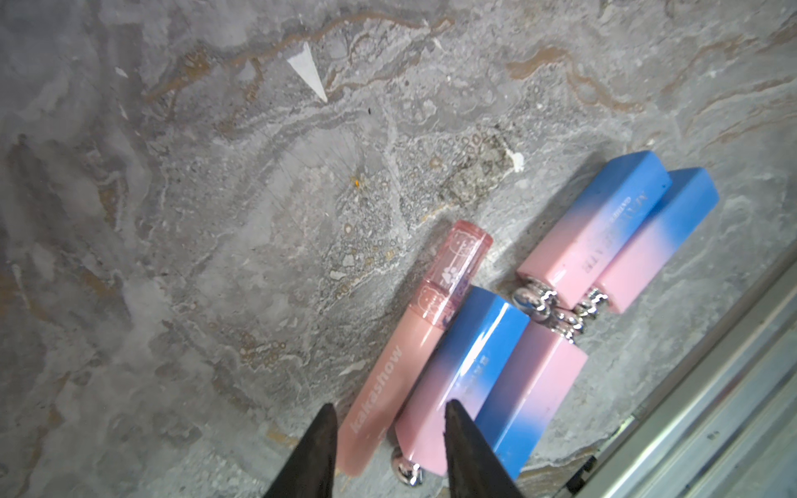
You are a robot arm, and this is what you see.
* **the lipstick at column 438, row 296 long side (inches):** 4.0
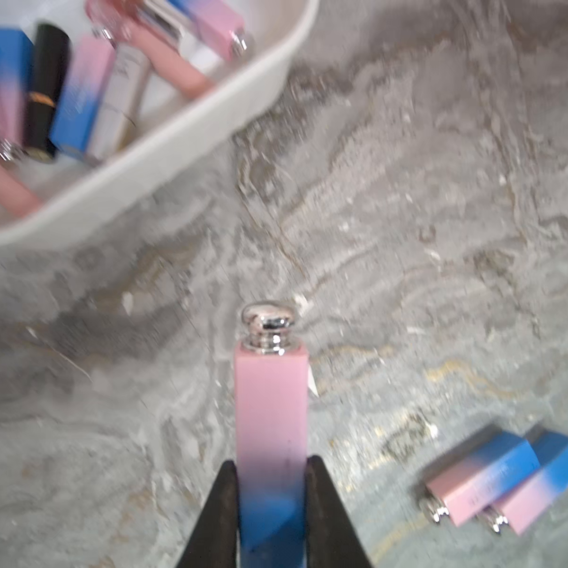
* **the pink-and-blue square lipstick tube at column 502, row 462 long side (inches):** 3.0
